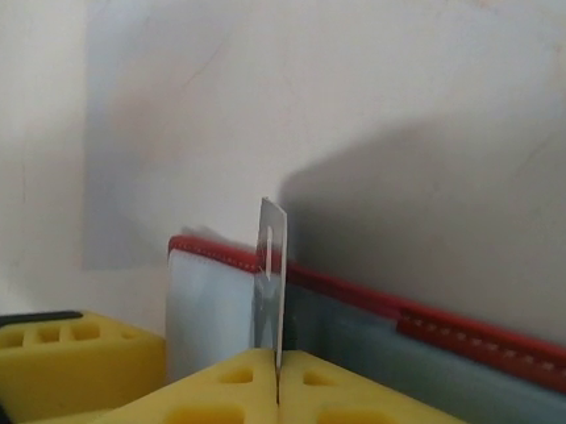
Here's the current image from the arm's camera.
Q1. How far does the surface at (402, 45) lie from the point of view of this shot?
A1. 0.104 m

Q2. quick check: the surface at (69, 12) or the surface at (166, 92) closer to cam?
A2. the surface at (166, 92)

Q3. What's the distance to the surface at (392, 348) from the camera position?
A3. 0.106 m

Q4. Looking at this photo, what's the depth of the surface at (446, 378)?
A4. 0.097 m

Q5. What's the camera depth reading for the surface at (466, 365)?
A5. 0.094 m

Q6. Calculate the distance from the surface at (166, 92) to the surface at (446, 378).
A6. 0.140 m

